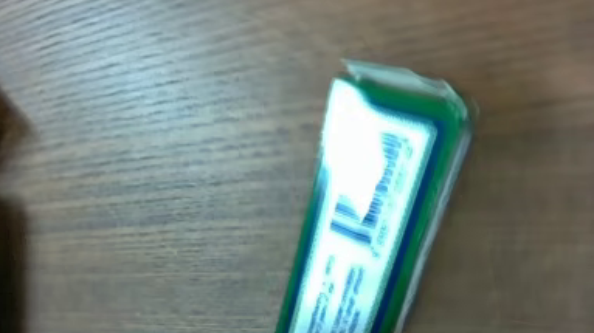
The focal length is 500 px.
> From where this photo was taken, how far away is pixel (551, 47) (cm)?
11.6 cm.
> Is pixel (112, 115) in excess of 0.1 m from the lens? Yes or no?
Yes.
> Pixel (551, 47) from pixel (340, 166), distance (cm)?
5.7 cm.
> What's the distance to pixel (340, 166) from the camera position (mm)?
101 mm.
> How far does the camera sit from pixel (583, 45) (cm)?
11.4 cm.
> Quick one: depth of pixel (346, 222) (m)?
0.102 m.
